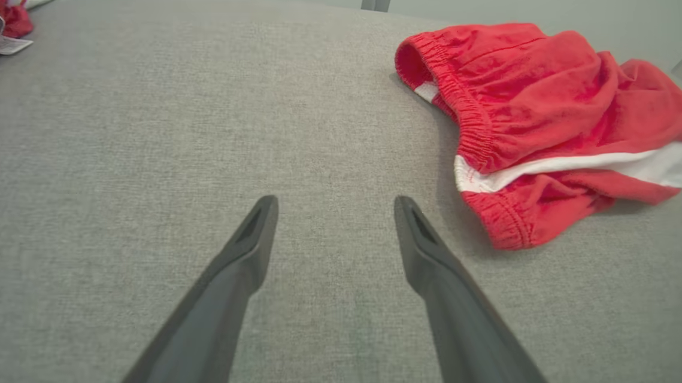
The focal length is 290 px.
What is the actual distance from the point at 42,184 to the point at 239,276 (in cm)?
14.6

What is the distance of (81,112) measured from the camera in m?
0.171

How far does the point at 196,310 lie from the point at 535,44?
0.834 feet

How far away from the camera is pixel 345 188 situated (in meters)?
0.172

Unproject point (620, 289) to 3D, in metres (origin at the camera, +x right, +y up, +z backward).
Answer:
(0.162, -0.057, -0.170)

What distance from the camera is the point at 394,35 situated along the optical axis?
1.026 feet

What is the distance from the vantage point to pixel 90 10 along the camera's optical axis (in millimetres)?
256

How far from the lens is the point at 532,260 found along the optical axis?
16.9 cm

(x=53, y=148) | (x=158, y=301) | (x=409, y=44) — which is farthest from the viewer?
(x=409, y=44)

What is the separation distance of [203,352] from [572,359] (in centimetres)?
17.0

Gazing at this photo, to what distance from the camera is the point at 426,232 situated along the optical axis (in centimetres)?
9.0

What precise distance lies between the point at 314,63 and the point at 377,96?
6.3cm

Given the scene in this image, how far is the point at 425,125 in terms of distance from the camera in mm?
218

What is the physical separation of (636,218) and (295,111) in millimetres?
252

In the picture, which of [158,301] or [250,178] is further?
[250,178]

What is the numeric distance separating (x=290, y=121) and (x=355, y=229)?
8.8 centimetres

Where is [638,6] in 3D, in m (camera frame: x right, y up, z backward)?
(0.725, 0.451, -0.690)

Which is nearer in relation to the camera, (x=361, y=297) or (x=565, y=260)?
(x=361, y=297)

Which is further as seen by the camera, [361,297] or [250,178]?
[250,178]

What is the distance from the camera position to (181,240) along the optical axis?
0.453 feet

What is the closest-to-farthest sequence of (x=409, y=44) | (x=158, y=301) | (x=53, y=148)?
(x=158, y=301)
(x=53, y=148)
(x=409, y=44)

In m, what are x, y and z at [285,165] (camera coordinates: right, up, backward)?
(-0.033, 0.016, -0.174)

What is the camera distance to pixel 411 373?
12.4 cm
